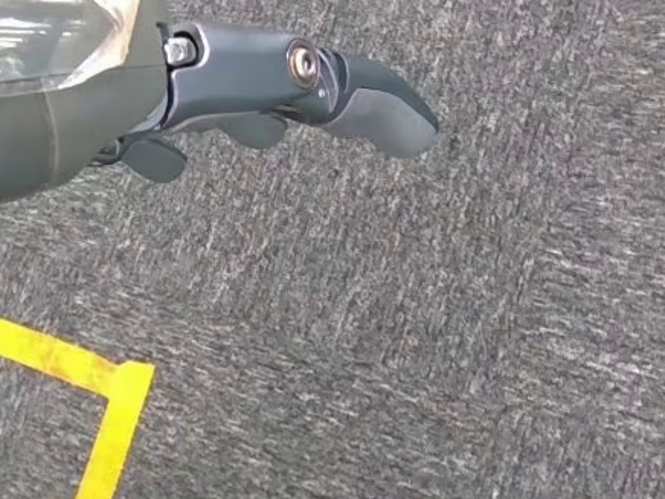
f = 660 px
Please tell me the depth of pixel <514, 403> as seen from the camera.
About 21.6 in
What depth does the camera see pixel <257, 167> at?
About 25.6 in
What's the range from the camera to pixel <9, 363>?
About 25.7 in
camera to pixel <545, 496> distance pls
About 20.8 in
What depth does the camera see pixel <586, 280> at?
About 22.2 in
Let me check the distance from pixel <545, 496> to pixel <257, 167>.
About 15.3 in
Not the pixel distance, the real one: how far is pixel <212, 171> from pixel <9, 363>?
About 11.5 in
